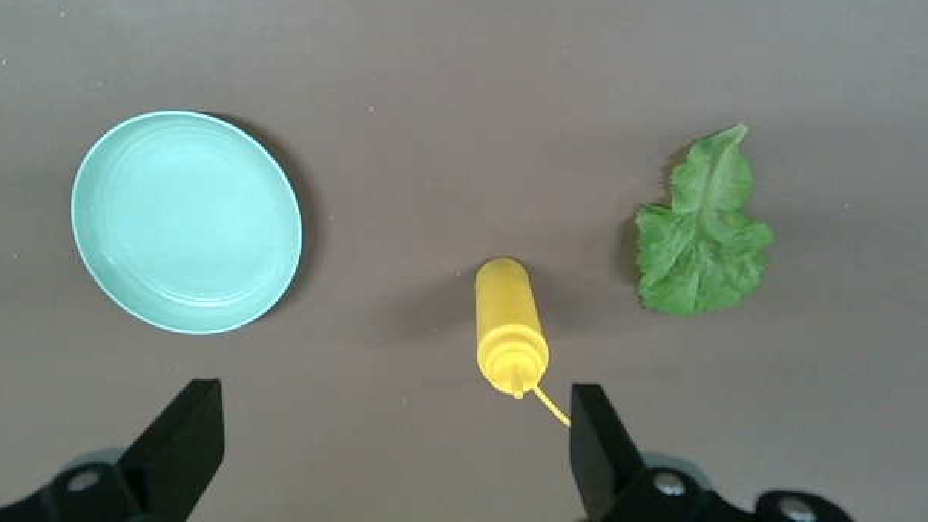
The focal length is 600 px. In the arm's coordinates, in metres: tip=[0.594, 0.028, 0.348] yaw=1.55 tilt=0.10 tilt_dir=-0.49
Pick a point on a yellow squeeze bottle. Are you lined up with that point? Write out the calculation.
Yellow squeeze bottle: pixel (514, 355)
Going straight down, the gripper lands at: (442, 167)
Gap right in the picture: about 0.050 m
Gap up in the picture: about -0.093 m
Picture right, in the arm's axes = (cos(yaw), sin(yaw)) = (cos(1.55), sin(1.55)) = (0.021, 1.000)
Picture up, in the arm's axes = (-sin(yaw), cos(yaw)) = (-1.000, 0.021)
Move = gap right * picture right + gap up * picture up = 0.050 * (0.021, 1.000) + (-0.093) * (-1.000, 0.021) = (0.094, 0.048) m
New position = tip + move = (0.594, 0.028) + (0.094, 0.048) = (0.688, 0.076) m
Length of the move = sqrt(0.094^2 + 0.048^2) = 0.106 m
Lined up (within 0.02 m)? 0.106 >= 0.02, so no
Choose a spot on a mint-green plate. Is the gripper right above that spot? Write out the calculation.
Mint-green plate: pixel (186, 215)
Going straight down, the gripper lands at: (442, 167)
Gap right in the picture: about -0.225 m
Gap up in the picture: about -0.043 m
Picture right, in the arm's axes = (cos(yaw), sin(yaw)) = (cos(1.55), sin(1.55)) = (0.021, 1.000)
Picture up, in the arm's axes = (-sin(yaw), cos(yaw)) = (-1.000, 0.021)
Move = gap right * picture right + gap up * picture up = -0.225 * (0.021, 1.000) + (-0.043) * (-1.000, 0.021) = (0.038, -0.226) m
New position = tip + move = (0.594, 0.028) + (0.038, -0.226) = (0.632, -0.198) m
Length of the move = sqrt(0.038^2 + (-0.226)^2) = 0.229 m
Lined up (within 0.02 m)? 0.229 >= 0.02, so no
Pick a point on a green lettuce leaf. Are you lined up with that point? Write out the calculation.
Green lettuce leaf: pixel (701, 247)
Going straight down, the gripper lands at: (442, 167)
Gap right in the picture: about 0.222 m
Gap up in the picture: about -0.068 m
Picture right, in the arm's axes = (cos(yaw), sin(yaw)) = (cos(1.55), sin(1.55)) = (0.021, 1.000)
Picture up, in the arm's axes = (-sin(yaw), cos(yaw)) = (-1.000, 0.021)
Move = gap right * picture right + gap up * picture up = 0.222 * (0.021, 1.000) + (-0.068) * (-1.000, 0.021) = (0.073, 0.221) m
New position = tip + move = (0.594, 0.028) + (0.073, 0.221) = (0.667, 0.249) m
Length of the move = sqrt(0.073^2 + 0.221^2) = 0.233 m
Lined up (within 0.02 m)? 0.233 >= 0.02, so no
